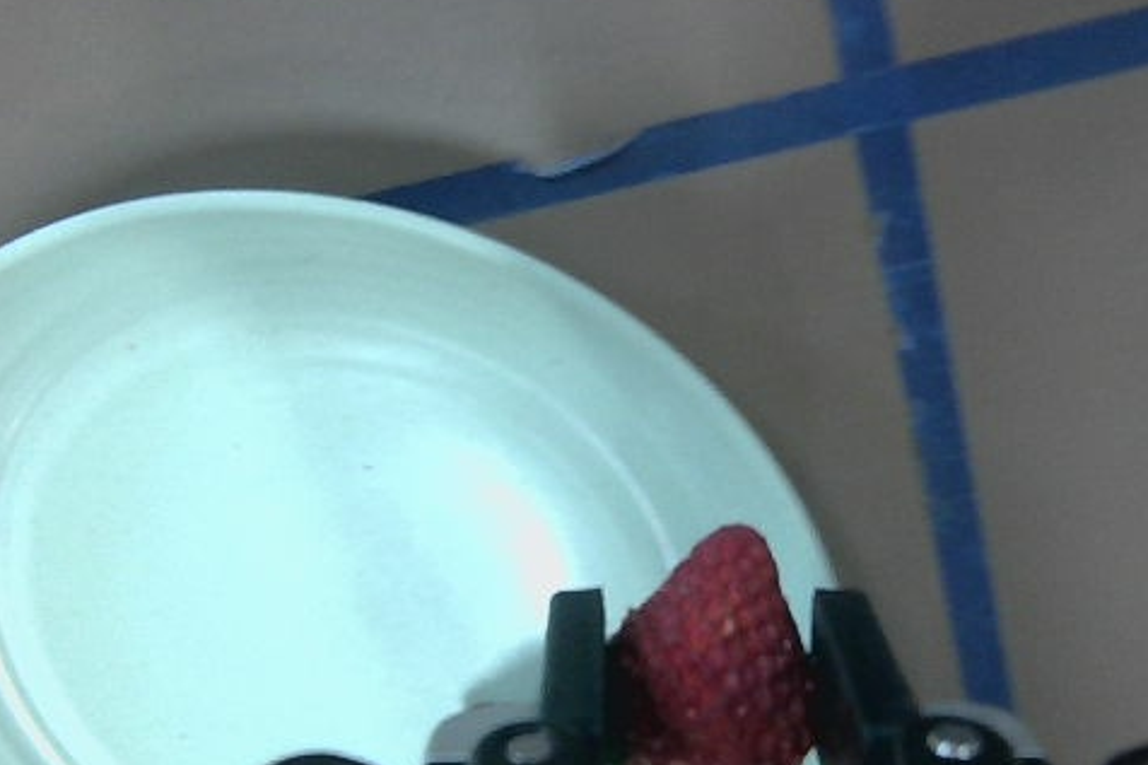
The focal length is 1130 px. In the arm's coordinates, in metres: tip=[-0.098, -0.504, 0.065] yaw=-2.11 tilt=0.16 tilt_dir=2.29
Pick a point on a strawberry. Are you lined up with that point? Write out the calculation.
Strawberry: at (705, 664)
Going straight down, the gripper lands at: (713, 658)
Gap right in the image ≈ -0.001 m
Gap up in the image ≈ 0.005 m
Image right, in the arm's axes = (cos(yaw), sin(yaw)) = (cos(-2.11), sin(-2.11)) = (-0.513, -0.858)
Image up, in the arm's axes = (-sin(yaw), cos(yaw)) = (0.858, -0.513)
Move = gap right * image right + gap up * image up = -0.001 * (-0.513, -0.858) + 0.005 * (0.858, -0.513) = (0.005, -0.002) m
New position = tip + move = (-0.098, -0.504) + (0.005, -0.002) = (-0.093, -0.506) m
Distance to move = sqrt(0.005^2 + (-0.002)^2) = 0.005 m
Lined up (within 0.02 m)? 0.005 < 0.02, so yes
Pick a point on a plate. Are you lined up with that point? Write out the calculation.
Plate: at (230, 483)
Going straight down, the gripper lands at: (713, 658)
Gap right in the image ≈ -0.094 m
Gap up in the image ≈ -0.002 m
Image right, in the arm's axes = (cos(yaw), sin(yaw)) = (cos(-2.11), sin(-2.11)) = (-0.513, -0.858)
Image up, in the arm's axes = (-sin(yaw), cos(yaw)) = (0.858, -0.513)
Move = gap right * image right + gap up * image up = -0.094 * (-0.513, -0.858) + (-0.002) * (0.858, -0.513) = (0.047, 0.082) m
New position = tip + move = (-0.098, -0.504) + (0.047, 0.082) = (-0.051, -0.422) m
Distance to move = sqrt(0.047^2 + 0.082^2) = 0.095 m
Lined up (within 0.02 m)? 0.095 >= 0.02, so no
